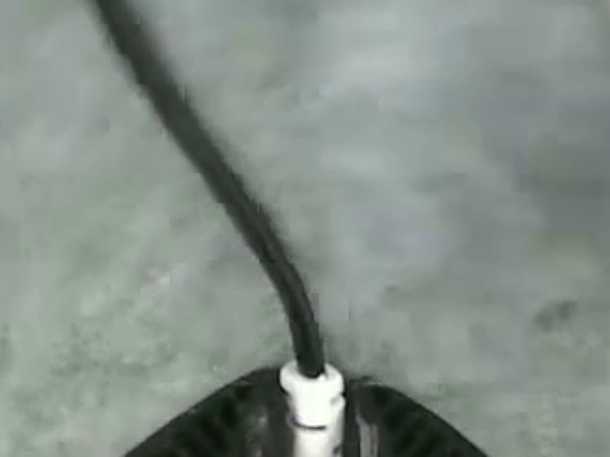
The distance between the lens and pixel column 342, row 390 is 122 millimetres.
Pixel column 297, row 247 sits 112 millimetres from the camera.
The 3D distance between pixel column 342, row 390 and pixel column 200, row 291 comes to 26 millimetres.
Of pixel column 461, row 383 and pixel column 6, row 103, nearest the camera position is pixel column 6, row 103.
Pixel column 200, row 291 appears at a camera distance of 113 millimetres.
